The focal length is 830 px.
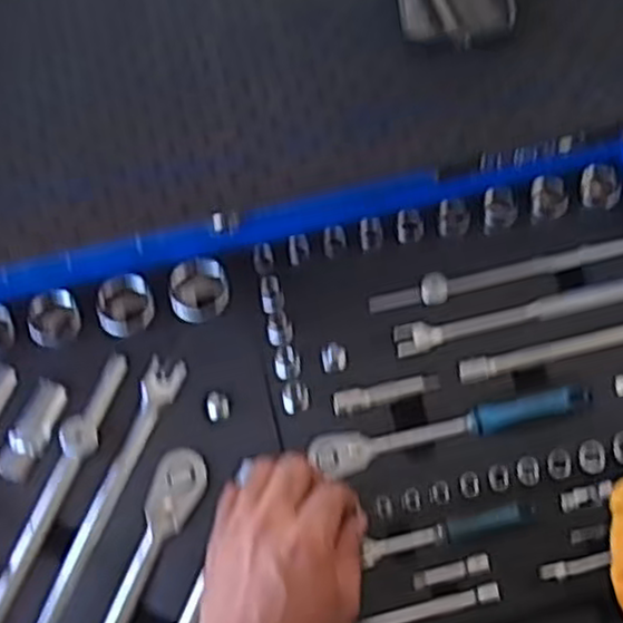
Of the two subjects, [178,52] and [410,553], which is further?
[178,52]

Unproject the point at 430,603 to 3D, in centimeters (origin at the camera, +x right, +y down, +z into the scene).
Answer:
(7.5, 18.3, 50.3)

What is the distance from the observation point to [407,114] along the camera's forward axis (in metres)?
0.538

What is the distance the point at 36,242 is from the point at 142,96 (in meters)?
0.121

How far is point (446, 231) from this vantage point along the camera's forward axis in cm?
59.5

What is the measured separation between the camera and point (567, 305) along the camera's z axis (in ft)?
1.873

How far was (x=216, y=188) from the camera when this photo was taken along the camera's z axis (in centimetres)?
53.4

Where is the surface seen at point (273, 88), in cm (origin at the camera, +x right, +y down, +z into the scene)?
(-2.4, -14.6, 55.8)

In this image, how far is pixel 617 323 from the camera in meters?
0.572

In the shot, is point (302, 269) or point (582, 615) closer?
point (582, 615)

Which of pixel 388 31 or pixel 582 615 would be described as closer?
pixel 582 615

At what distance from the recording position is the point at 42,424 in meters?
0.564

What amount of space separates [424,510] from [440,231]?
20.1 cm

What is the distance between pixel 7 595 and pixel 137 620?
85 millimetres

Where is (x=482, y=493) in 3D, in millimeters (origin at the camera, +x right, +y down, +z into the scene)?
(109, 116, 516)

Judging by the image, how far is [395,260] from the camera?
0.594 metres

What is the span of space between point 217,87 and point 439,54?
149 millimetres

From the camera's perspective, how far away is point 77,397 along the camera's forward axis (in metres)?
0.573

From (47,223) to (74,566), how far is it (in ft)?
0.715

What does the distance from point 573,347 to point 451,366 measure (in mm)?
86

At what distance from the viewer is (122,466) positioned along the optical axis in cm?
54.9
